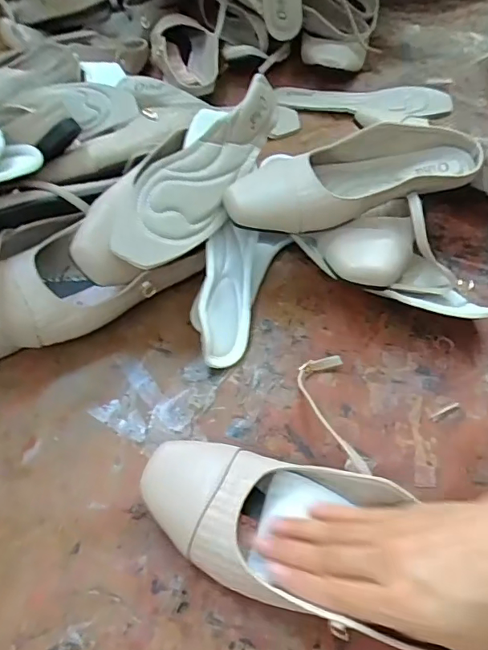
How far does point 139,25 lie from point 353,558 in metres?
0.969

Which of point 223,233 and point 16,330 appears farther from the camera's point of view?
point 223,233

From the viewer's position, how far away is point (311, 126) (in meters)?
0.683

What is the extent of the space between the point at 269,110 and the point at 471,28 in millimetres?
530

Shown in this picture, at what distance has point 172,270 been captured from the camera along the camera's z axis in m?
0.463

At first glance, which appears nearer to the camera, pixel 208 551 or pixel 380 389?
pixel 208 551

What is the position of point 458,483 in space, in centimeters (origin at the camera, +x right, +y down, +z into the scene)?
(16.1, 11.9, 36.9)

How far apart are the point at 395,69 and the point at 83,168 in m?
0.538

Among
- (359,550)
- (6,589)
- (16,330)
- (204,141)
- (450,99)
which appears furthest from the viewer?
(450,99)

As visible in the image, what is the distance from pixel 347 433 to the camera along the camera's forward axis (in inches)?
15.67

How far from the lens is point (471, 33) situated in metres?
0.795

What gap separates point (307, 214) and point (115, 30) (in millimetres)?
751

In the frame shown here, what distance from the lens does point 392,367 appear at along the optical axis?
1.427ft

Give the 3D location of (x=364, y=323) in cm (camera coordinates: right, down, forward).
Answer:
(11.4, -0.1, 46.7)

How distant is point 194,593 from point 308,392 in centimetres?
17.5

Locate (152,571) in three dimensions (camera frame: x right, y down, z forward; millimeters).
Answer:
(-63, 172, 343)

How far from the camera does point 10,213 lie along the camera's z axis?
17.37 inches

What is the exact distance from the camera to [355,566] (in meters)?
0.284

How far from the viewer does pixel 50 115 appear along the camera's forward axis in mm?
454

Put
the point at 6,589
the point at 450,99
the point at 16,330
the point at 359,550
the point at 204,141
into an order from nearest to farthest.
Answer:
the point at 359,550
the point at 6,589
the point at 16,330
the point at 204,141
the point at 450,99

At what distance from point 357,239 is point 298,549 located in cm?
26.0

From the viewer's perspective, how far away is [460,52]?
0.772 meters
